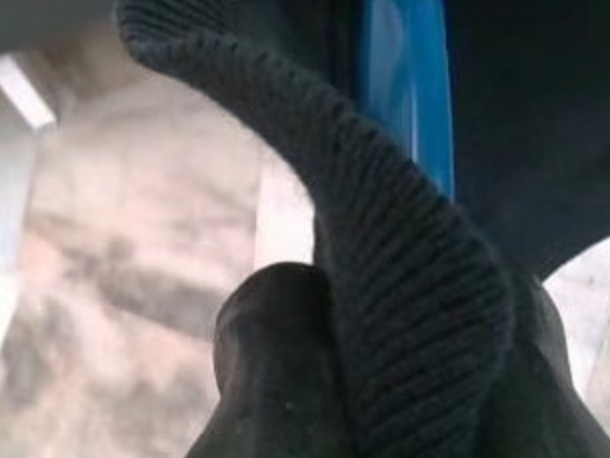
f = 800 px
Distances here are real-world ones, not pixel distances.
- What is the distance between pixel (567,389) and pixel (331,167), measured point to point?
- Somewhere around 2.6 centimeters.
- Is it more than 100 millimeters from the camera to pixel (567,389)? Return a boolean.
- False
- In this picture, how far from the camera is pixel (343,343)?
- Estimated at 6.5 centimeters.
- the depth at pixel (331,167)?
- Roughly 6.7 centimeters from the viewpoint.
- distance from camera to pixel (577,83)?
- 12.3 centimeters.
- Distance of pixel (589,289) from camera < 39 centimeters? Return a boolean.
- False
